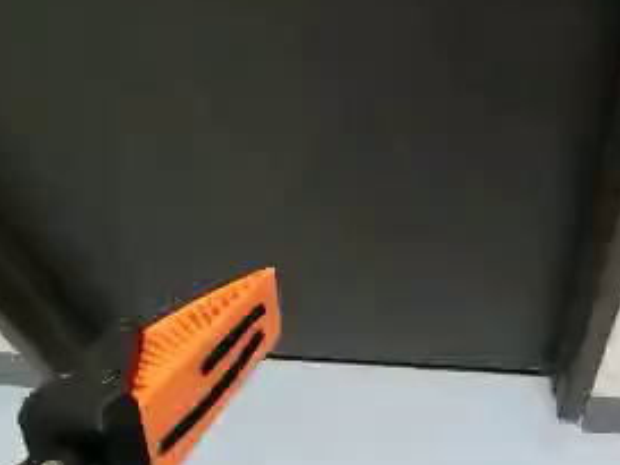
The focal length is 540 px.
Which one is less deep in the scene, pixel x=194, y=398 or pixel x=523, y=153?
pixel x=194, y=398

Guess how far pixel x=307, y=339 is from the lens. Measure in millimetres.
approximately 1113 mm

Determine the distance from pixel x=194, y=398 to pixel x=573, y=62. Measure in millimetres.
approximately 531 mm

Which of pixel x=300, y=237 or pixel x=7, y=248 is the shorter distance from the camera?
pixel x=300, y=237

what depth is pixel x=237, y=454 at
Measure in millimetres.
approximately 1050 mm

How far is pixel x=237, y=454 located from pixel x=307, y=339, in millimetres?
approximately 216 mm

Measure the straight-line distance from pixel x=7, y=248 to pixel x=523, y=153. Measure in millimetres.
approximately 837 mm

